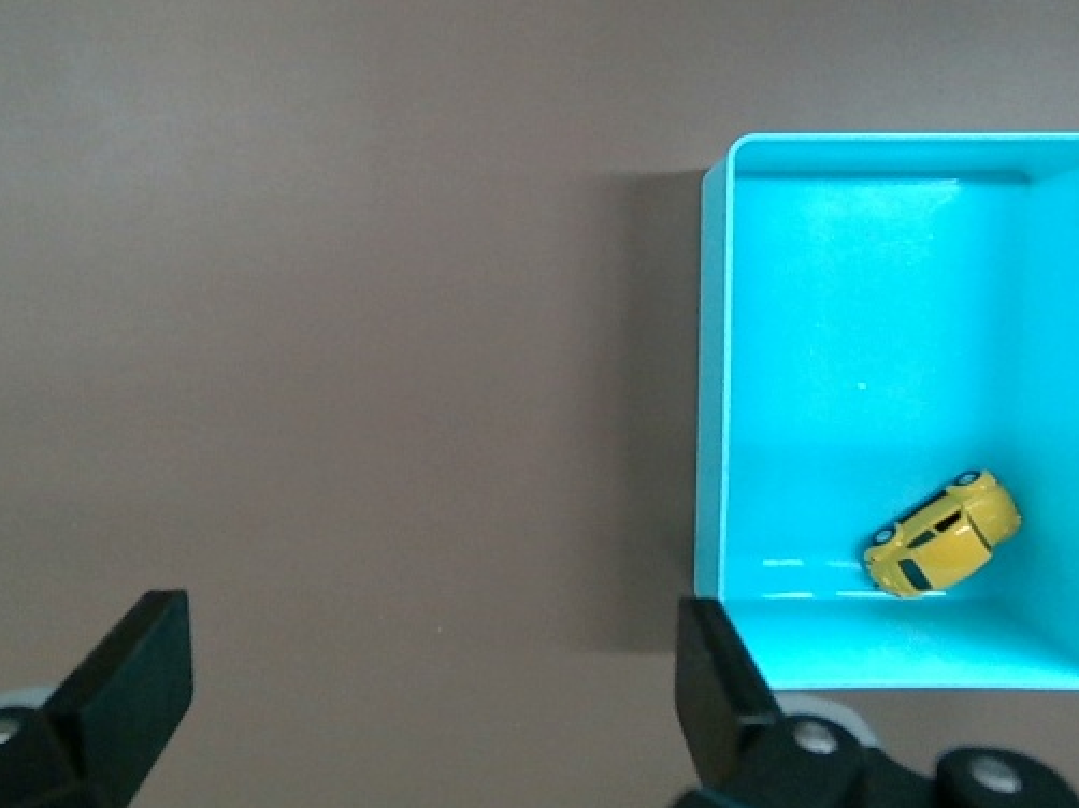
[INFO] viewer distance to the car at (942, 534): 55 cm
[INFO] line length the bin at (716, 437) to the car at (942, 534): 18 cm
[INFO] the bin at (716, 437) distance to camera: 50 cm
